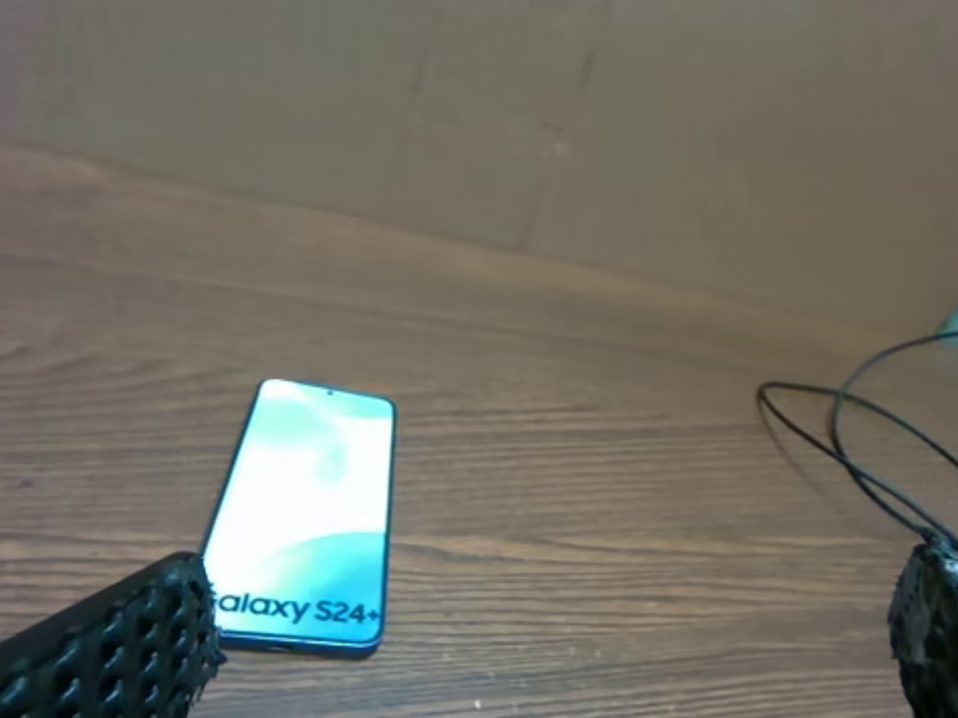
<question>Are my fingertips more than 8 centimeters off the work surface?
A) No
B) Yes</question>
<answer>B)</answer>
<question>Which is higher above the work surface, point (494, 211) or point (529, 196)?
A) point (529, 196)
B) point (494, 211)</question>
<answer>A)</answer>
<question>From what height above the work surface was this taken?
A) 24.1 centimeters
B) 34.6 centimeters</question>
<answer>A)</answer>
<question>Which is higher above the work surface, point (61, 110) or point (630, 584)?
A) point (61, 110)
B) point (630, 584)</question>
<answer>A)</answer>
